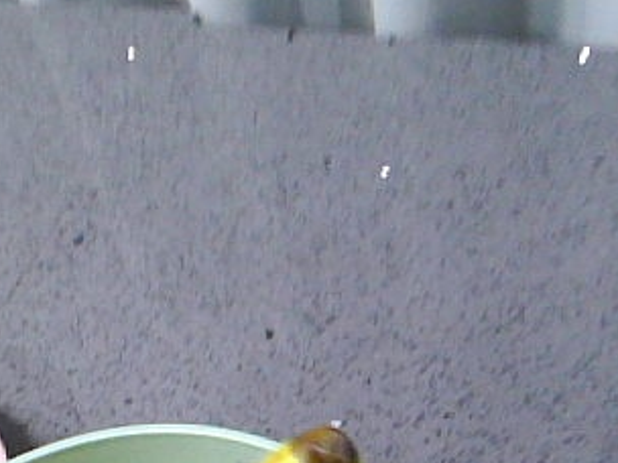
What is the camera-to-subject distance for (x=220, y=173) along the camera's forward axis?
1.800ft

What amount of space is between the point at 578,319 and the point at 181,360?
0.584 feet

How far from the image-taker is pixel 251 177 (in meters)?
0.542

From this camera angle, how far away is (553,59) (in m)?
0.574

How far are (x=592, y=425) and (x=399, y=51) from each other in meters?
0.282

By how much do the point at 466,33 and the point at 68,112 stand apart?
246mm

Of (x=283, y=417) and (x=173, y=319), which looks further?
(x=173, y=319)

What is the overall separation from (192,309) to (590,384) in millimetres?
185

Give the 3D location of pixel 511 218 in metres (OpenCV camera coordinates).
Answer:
(0.098, -0.006, 0.489)

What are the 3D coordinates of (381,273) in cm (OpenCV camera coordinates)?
(3.4, 2.0, 47.7)

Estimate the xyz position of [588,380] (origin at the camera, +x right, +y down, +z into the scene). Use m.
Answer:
(0.115, 0.062, 0.415)

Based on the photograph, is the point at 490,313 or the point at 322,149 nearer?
the point at 490,313

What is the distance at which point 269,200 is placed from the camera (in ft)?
1.726

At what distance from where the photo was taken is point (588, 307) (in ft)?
1.452

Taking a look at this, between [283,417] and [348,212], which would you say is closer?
[283,417]

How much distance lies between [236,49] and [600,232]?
267mm

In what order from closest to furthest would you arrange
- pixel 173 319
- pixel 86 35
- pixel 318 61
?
1. pixel 173 319
2. pixel 318 61
3. pixel 86 35

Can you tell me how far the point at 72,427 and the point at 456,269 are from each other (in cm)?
19.2

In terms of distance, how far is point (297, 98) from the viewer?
0.587m

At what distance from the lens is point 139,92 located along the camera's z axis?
24.26 inches

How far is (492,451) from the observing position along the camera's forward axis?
0.397m

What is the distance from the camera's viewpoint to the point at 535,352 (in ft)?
1.409

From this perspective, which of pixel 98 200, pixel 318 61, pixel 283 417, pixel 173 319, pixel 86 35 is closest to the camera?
pixel 283 417
